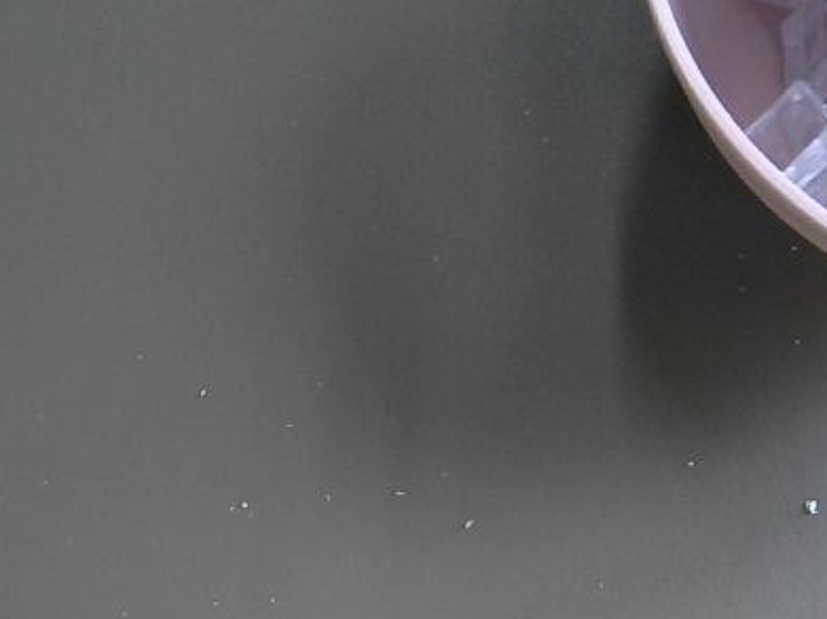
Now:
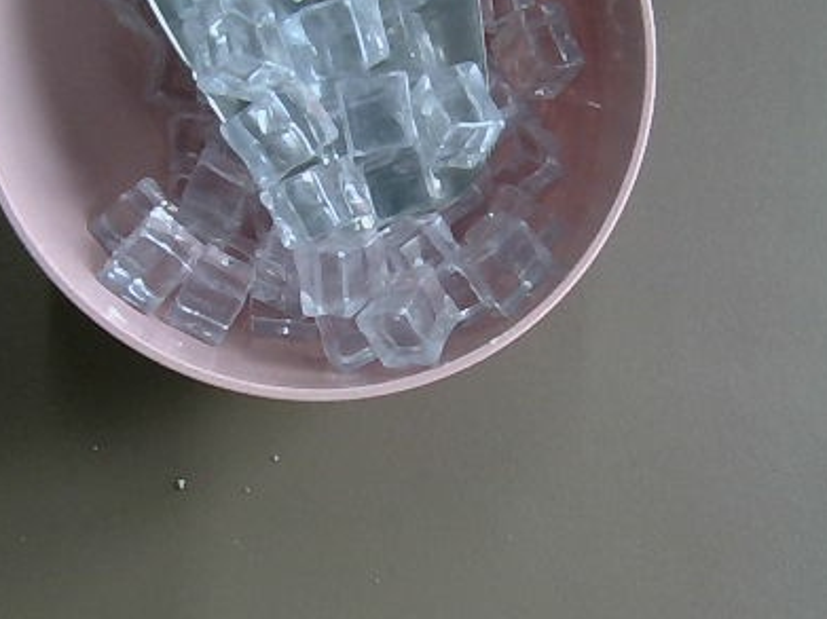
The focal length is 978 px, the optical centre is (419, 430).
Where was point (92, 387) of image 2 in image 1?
[680, 386]
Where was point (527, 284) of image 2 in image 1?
out of view
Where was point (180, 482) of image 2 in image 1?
[810, 505]
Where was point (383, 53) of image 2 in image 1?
out of view
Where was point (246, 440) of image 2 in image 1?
out of view
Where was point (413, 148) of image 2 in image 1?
out of view
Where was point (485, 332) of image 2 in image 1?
out of view
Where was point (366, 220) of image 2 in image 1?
out of view
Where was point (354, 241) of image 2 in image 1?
out of view
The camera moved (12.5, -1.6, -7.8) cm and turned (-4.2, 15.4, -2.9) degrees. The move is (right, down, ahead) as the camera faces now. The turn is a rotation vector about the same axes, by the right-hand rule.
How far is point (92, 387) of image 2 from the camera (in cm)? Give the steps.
In image 1: (680, 386)
Lens distortion: small
With the camera's turn undone = (680, 386) rotated by (4.2, -15.4, 2.9) degrees = (415, 323)
Disparity in x = 415 - 92 = 323 px
Pixels from centre = 415 - 419 = -4 px
Depth = (focal length * move right - pixels from centre * move ahead) / disparity = (978 * 12.5 - (-4) * (-7.8)) / 323 = (12225 - 31.2) / 323 = 12193.8 / 323 = 37.8 cm
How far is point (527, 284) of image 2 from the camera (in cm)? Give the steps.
In image 1: out of view, so can't triangulate
Estimated depth ≈ 30.4 cm
